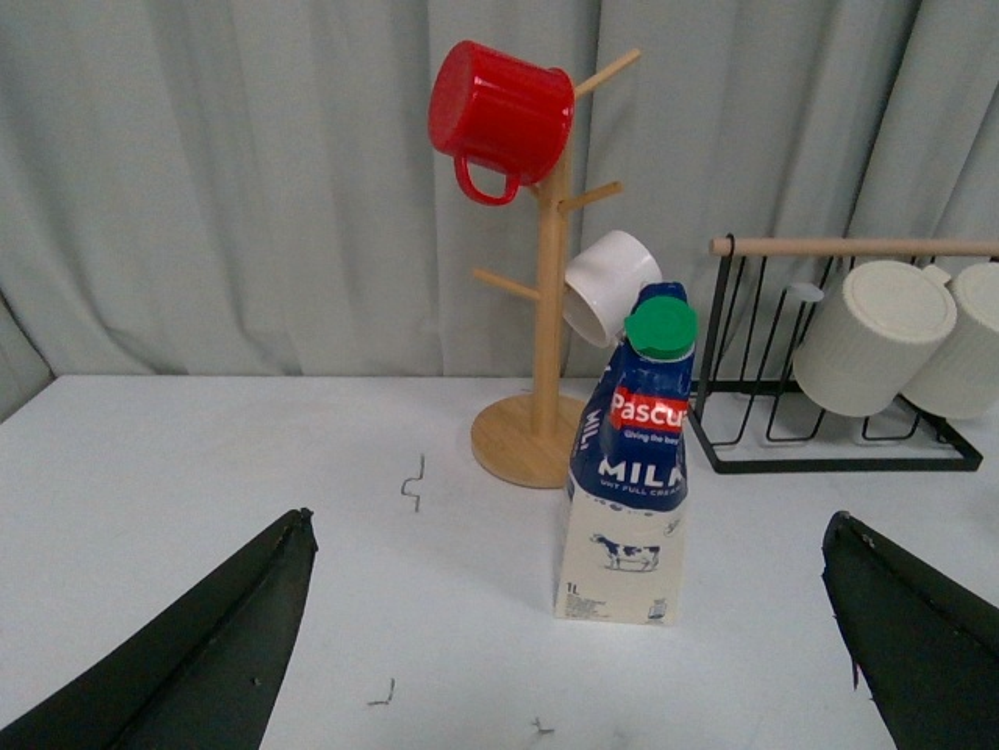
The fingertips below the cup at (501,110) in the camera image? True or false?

true

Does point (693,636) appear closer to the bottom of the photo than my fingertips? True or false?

true

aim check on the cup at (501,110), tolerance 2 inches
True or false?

true

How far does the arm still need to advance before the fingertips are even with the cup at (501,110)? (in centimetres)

31.6 centimetres

